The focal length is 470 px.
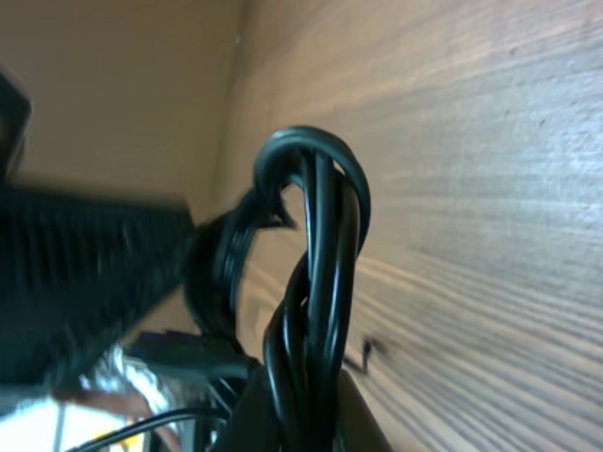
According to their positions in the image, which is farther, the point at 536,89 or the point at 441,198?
the point at 441,198

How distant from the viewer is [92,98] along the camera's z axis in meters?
0.80

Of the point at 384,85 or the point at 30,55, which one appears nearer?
the point at 384,85

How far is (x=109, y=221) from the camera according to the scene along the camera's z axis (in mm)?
148

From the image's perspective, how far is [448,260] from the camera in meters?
0.29

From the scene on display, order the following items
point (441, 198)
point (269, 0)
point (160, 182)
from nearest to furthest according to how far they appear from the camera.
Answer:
point (441, 198) < point (269, 0) < point (160, 182)

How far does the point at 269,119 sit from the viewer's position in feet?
2.15

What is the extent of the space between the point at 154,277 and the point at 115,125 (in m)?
0.74

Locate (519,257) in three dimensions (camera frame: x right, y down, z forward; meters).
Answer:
(0.117, 0.017, 0.248)

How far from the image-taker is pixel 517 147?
10.15 inches

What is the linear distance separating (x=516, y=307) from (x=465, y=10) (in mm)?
201

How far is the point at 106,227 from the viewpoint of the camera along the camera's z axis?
148 mm

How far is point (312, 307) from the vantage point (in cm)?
9.1

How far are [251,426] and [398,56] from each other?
0.36m

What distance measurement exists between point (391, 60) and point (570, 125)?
191 millimetres

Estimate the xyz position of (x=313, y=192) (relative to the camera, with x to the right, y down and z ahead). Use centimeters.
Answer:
(0.3, -0.7, 10.0)

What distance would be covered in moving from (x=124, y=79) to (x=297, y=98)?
0.41 meters

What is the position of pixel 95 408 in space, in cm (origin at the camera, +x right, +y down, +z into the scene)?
(-54.8, 48.5, 124.2)

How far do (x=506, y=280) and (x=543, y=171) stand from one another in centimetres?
6.2

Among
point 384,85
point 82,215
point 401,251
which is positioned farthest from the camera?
point 384,85

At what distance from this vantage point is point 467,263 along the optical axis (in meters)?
0.28

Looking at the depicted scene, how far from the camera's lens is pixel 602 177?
211mm

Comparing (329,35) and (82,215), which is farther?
(329,35)
